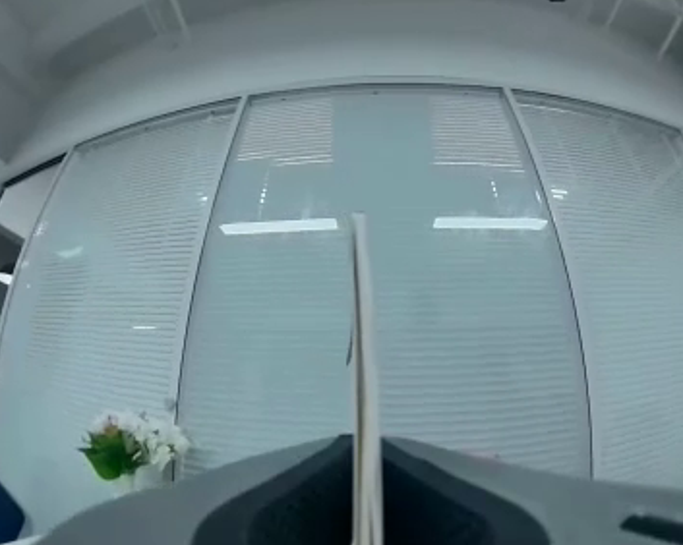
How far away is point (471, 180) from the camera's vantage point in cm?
87.4

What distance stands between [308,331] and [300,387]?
0.142m

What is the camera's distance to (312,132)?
103.1 cm

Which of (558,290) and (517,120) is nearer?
(558,290)

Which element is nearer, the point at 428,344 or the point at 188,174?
the point at 428,344

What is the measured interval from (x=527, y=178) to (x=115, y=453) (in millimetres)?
1384

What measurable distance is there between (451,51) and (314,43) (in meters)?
0.697

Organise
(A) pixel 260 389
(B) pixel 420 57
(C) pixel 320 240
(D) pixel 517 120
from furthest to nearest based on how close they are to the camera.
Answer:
(B) pixel 420 57 > (D) pixel 517 120 > (C) pixel 320 240 > (A) pixel 260 389

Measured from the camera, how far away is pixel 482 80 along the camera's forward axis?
3.593 feet

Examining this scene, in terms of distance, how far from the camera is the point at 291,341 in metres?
0.723

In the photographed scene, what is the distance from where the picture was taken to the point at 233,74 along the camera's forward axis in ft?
4.241

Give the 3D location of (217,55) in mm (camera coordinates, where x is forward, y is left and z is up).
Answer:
(1426, 712, 1250)

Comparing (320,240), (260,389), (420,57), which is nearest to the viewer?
(260,389)

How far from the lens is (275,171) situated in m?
0.966

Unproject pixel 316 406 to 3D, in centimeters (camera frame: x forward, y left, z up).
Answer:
(65.0, 6.3, -32.0)

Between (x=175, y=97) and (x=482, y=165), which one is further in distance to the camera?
(x=175, y=97)

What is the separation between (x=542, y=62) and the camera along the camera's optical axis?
45.90 inches

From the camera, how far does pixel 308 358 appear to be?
700 millimetres

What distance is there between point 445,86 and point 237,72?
997mm

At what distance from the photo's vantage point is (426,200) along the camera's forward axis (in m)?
0.857

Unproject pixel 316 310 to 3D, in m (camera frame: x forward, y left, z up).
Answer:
(0.750, 0.066, -0.097)

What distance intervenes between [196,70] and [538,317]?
1945 millimetres

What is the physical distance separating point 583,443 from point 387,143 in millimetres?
1081
